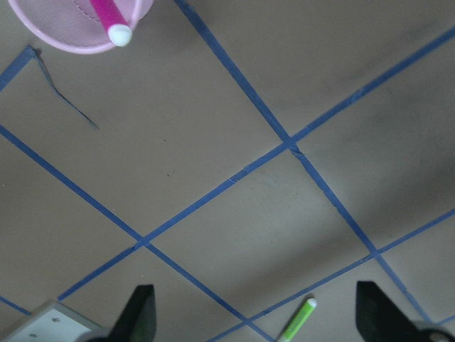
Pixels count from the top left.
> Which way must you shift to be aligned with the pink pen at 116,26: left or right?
Left
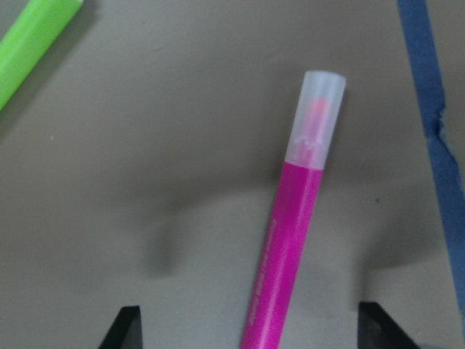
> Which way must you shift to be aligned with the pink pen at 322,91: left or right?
Right
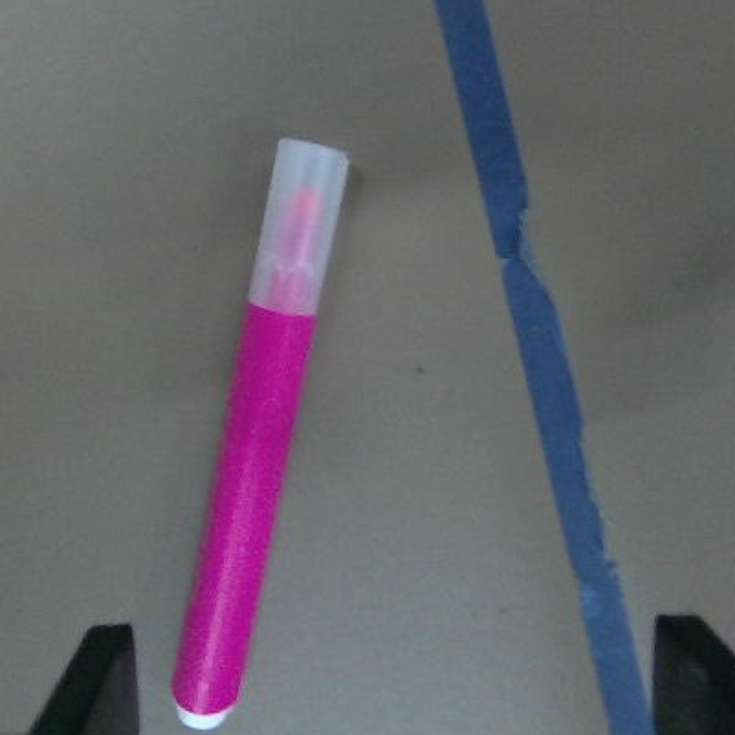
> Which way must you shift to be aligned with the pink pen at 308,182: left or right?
Left
